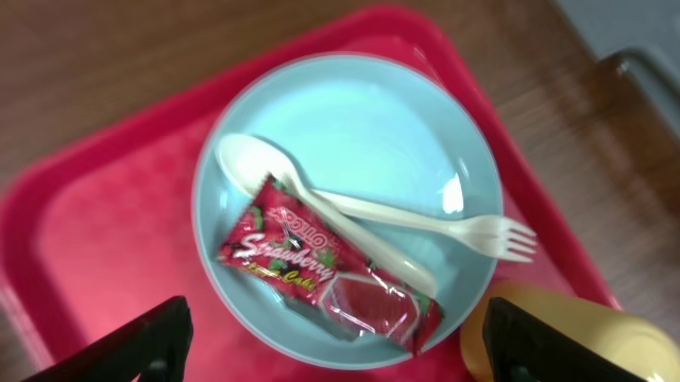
### Operator question: how far should I jog the arm left/right and up/down to center on the plate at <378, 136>?
[A] right 2.6 centimeters, then up 0.5 centimeters
[B] left 2.6 centimeters, then up 0.5 centimeters
A

### Which direction and how far sideways to align the fingertips with the spoon at <251, 159>?
[A] right 5.2 centimeters
[B] left 5.2 centimeters
B

### Is the spoon at <251, 159> beyond where the jaws end up after a 9.3 centimeters advance along their pointing direction?
[A] Yes
[B] No
A

### Would moving the gripper 40 centimeters in its pointing direction leave it still before the plate?
[A] No
[B] Yes
A

